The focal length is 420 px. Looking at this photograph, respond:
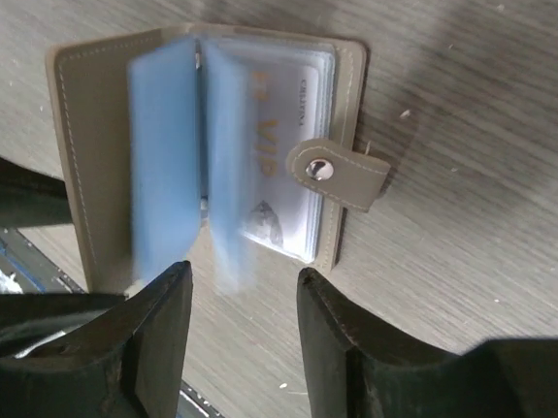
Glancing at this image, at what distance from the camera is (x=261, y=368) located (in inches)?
10.88

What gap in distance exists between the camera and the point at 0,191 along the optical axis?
0.441 ft

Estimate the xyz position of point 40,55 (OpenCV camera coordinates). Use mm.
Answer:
(-151, -97, 258)

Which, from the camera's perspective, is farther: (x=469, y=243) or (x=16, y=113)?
(x=16, y=113)

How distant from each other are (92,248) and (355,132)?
0.11 m

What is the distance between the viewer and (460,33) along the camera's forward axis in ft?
0.44

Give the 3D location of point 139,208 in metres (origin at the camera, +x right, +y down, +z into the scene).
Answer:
(-0.052, 0.000, 0.154)

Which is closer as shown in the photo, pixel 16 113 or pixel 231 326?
pixel 231 326

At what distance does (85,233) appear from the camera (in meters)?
0.14

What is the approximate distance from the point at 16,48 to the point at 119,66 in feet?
0.61

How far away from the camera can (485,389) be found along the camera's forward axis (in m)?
0.04

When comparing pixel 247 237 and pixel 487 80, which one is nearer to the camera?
pixel 487 80

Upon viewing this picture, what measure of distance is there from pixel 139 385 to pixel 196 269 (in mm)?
191

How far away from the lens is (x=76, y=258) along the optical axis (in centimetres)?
36.0

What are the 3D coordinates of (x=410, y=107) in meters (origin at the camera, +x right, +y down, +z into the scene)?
(0.046, -0.036, 0.153)

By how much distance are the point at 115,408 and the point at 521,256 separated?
145 millimetres

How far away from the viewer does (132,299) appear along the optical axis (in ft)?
0.34

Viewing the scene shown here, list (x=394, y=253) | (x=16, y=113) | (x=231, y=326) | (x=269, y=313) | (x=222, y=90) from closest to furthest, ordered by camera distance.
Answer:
(x=222, y=90) < (x=394, y=253) < (x=269, y=313) < (x=231, y=326) < (x=16, y=113)

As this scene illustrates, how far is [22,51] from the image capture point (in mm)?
266

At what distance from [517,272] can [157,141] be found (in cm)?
14.0

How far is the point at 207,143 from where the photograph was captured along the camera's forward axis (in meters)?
0.17

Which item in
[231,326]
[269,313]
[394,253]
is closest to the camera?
[394,253]

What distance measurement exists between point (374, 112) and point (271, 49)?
0.160ft
